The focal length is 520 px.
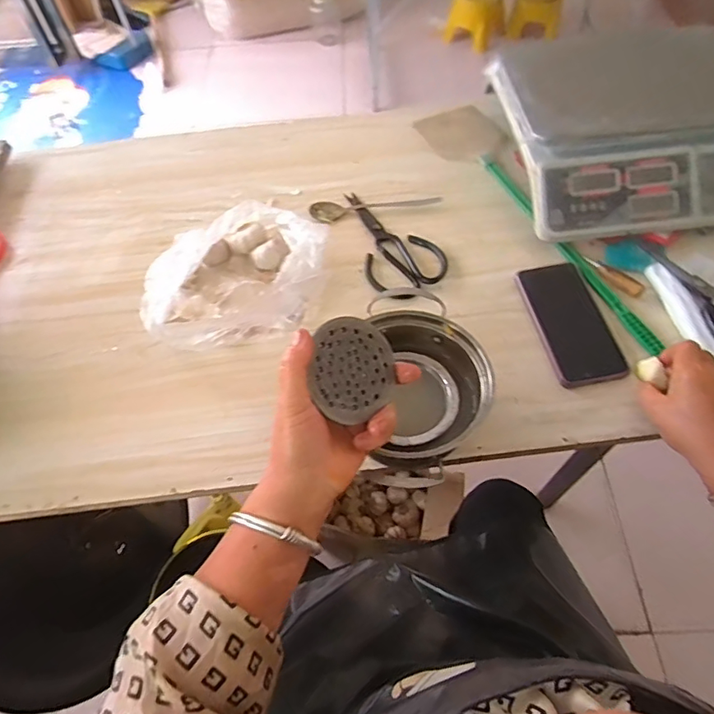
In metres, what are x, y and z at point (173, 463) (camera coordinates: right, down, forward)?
(-0.194, 0.112, 0.554)

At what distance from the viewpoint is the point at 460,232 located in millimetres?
706

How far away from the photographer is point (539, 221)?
26.26 inches

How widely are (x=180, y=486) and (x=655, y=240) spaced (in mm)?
633

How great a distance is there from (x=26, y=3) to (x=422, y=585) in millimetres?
2541

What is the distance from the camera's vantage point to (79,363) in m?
0.628

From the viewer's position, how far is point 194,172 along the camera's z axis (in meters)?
0.783

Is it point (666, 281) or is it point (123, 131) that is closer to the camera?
point (666, 281)

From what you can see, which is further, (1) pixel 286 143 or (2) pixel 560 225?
(1) pixel 286 143

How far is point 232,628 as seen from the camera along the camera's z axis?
348mm

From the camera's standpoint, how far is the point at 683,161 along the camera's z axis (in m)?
0.650

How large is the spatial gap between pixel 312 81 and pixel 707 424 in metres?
2.193

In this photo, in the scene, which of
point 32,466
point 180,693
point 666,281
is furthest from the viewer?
point 666,281

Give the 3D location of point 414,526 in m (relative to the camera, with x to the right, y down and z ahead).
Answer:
(0.117, 0.347, 1.072)

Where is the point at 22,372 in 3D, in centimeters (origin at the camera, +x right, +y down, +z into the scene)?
(-39.7, 1.8, 62.2)

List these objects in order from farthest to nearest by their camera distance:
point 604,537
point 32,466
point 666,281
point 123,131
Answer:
point 123,131 > point 604,537 > point 666,281 > point 32,466

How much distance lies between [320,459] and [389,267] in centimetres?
35.2

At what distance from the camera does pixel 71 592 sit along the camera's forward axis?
881 mm

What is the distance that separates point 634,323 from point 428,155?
38.2 centimetres

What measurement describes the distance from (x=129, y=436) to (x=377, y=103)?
6.046 feet

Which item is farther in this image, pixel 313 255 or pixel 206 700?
pixel 313 255

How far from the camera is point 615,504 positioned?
3.953 ft

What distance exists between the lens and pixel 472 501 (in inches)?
27.96
